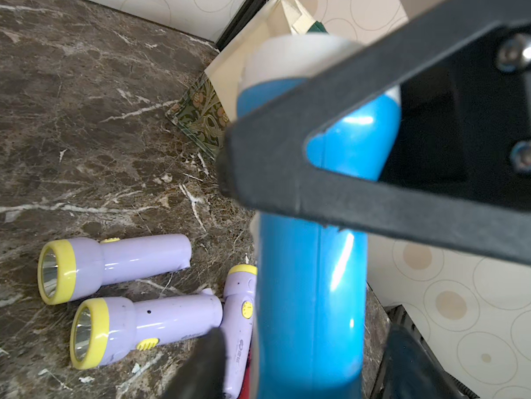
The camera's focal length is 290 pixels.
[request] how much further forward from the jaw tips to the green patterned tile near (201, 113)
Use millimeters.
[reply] Around 376 mm.
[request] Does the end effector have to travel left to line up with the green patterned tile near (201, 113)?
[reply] Yes.
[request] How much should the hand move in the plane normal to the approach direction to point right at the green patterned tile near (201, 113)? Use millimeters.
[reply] Left by 156 mm, down by 35 mm.
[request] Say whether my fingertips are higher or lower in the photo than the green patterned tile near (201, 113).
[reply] Lower.
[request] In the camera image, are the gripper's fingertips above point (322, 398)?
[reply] Yes.
